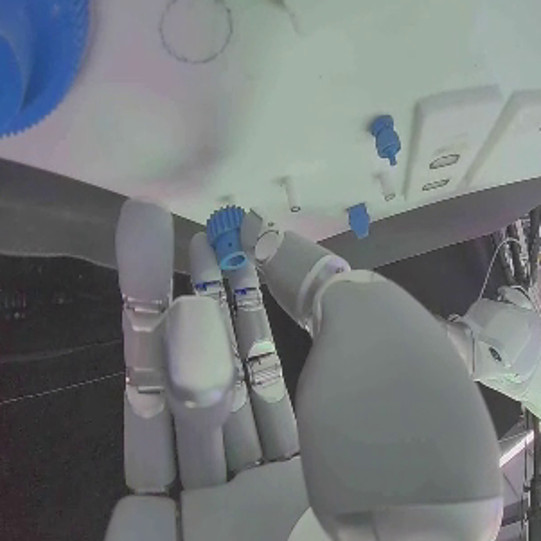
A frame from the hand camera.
Okay, the spot at pixel x=428, y=175 versus the spot at pixel x=198, y=105: which one's closer to the camera?

The spot at pixel x=198, y=105.

Which is nearer in depth, the spot at pixel x=383, y=67 or the spot at pixel x=263, y=180?

The spot at pixel x=383, y=67.

I need to know which is nearer the camera, the spot at pixel x=297, y=189 or the spot at pixel x=177, y=171.

The spot at pixel x=177, y=171.

how far away is the spot at pixel x=306, y=141 from the spot at pixel x=428, y=175

About 0.111 metres.

What's the camera's distance to the spot at pixel x=306, y=141?

About 0.134 metres.

Let me check the distance from the spot at pixel x=263, y=180 to the spot at pixel x=297, y=189.

About 0.033 metres.

